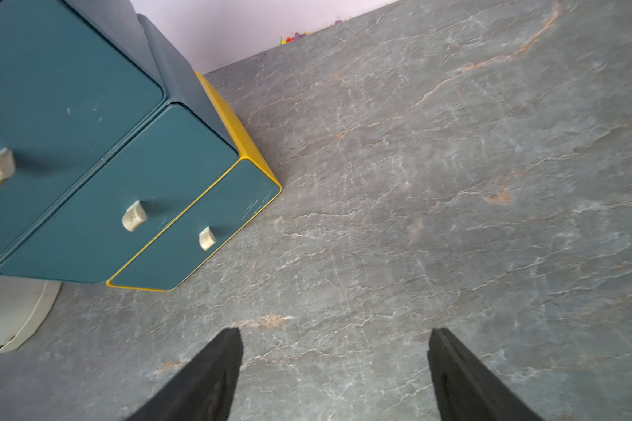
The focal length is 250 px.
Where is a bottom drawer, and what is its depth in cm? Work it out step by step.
Position in the image: (244, 190)
Opposite edges: (138, 288), (263, 173)
Span in the image = √((263 − 138)² + (288 − 173)²) = 170 px
Real span ≈ 18.5 cm
Depth = focal length × real span ÷ span in the image = 250 × 18.5 ÷ 170 = 27.2 cm
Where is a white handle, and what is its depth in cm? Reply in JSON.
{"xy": [134, 217], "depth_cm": 19.5}
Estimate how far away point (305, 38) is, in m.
0.402
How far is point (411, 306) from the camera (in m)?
0.211
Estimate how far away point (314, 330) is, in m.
0.231
